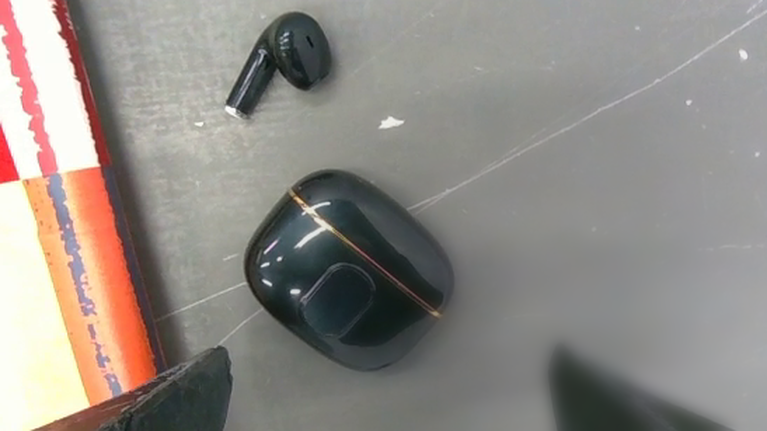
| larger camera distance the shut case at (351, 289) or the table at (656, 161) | The table. |
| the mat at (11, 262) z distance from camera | 14.3 centimeters. |
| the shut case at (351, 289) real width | 5.2 centimeters. |
